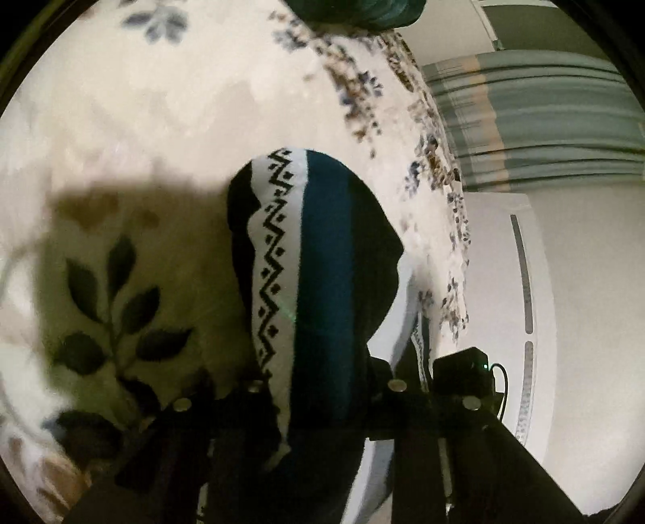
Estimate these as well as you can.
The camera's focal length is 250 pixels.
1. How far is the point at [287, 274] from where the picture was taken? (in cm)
About 7.9 cm
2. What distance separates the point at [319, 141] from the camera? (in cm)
About 17.6 cm
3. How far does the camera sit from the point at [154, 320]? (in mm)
About 85 mm
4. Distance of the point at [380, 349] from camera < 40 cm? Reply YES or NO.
YES
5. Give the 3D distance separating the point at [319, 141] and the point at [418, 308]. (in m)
About 0.273 m
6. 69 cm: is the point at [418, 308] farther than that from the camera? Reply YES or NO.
NO
